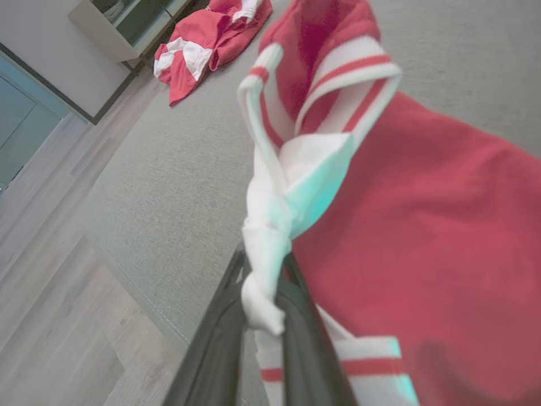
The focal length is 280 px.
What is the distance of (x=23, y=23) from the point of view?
59.71 inches

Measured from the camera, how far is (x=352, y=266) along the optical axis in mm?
145

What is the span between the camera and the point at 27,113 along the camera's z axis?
85.71 inches

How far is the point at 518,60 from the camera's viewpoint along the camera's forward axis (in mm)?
172

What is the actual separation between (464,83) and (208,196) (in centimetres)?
21.3

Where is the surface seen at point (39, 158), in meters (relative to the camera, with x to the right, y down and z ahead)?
(-1.888, -0.366, 2.180)

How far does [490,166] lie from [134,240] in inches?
13.04

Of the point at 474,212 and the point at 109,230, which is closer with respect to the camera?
the point at 474,212

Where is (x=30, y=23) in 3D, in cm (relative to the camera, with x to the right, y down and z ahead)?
(-137.2, -103.0, 154.0)

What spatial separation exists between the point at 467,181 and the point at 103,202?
0.44 m

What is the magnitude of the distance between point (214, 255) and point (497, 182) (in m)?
0.19

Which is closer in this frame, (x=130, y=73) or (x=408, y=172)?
(x=408, y=172)

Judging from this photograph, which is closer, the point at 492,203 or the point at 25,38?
the point at 492,203

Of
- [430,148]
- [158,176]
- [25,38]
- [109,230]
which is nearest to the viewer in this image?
[430,148]

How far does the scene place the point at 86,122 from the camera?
6.719ft

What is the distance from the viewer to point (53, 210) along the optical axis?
5.031ft

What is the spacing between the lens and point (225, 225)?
0.783 ft

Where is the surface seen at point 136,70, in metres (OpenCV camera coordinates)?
(-0.960, -0.943, 1.996)

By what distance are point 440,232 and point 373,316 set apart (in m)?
0.05

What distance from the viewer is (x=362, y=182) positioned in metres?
0.16

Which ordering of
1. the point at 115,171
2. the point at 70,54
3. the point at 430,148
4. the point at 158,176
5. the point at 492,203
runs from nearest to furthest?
the point at 492,203 < the point at 430,148 < the point at 158,176 < the point at 115,171 < the point at 70,54

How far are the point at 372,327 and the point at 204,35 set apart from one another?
0.42 metres

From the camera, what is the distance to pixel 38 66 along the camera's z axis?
161.8 centimetres
